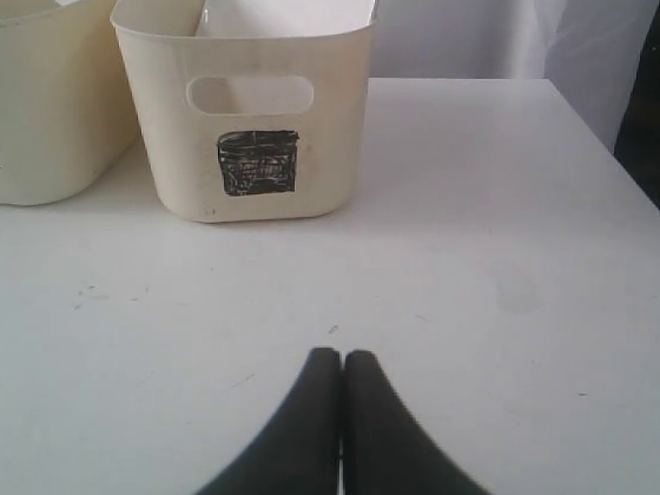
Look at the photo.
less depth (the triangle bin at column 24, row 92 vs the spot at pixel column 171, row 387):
spot at pixel column 171, row 387
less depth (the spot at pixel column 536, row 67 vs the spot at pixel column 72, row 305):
spot at pixel column 72, row 305
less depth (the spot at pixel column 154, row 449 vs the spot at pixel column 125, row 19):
spot at pixel column 154, row 449
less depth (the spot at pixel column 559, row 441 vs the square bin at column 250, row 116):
spot at pixel column 559, row 441
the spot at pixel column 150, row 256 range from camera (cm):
41
